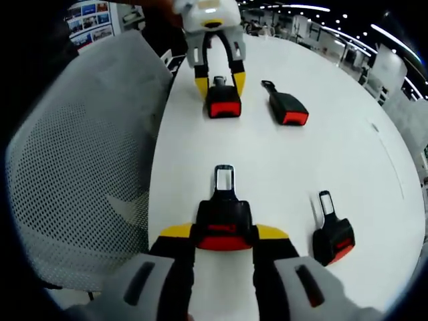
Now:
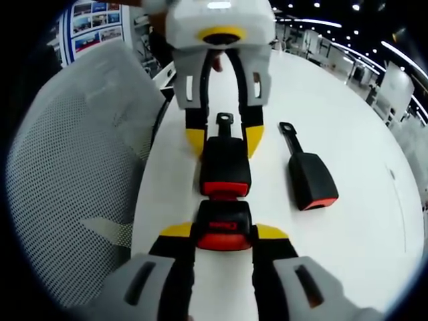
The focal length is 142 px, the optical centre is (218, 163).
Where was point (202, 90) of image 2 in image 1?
[204, 56]
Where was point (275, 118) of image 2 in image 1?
[258, 79]
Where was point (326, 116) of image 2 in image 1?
[304, 79]
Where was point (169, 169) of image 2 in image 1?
[183, 108]
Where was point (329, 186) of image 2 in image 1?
[300, 106]
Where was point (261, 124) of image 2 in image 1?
[243, 71]
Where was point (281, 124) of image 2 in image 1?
[262, 81]
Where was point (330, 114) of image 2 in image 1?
[308, 78]
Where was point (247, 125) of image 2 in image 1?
[235, 72]
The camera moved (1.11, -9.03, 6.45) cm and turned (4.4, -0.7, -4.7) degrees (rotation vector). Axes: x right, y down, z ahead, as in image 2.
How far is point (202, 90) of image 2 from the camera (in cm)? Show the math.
Match in image 1: (204, 56)
Lens distortion: too large to triangulate
Depth ≈ 12.2 cm
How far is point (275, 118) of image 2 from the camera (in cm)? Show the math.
Match in image 1: (258, 79)
Lens distortion: too large to triangulate
Depth ≈ 24.0 cm
